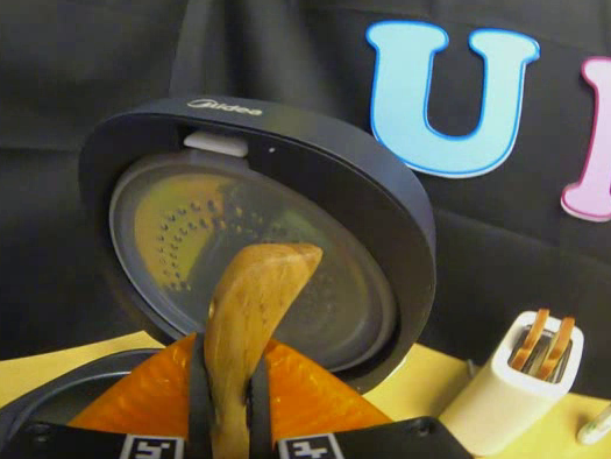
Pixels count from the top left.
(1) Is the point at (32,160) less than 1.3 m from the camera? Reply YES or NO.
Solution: YES
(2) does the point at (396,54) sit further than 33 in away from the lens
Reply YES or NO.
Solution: NO
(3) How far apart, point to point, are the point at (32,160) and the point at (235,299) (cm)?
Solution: The distance of the point at (32,160) from the point at (235,299) is about 99.2 cm.
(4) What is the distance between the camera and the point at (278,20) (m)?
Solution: In camera coordinates, the point at (278,20) has a depth of 0.708 m.
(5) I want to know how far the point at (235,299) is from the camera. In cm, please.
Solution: The point at (235,299) is at a depth of 11.3 cm.
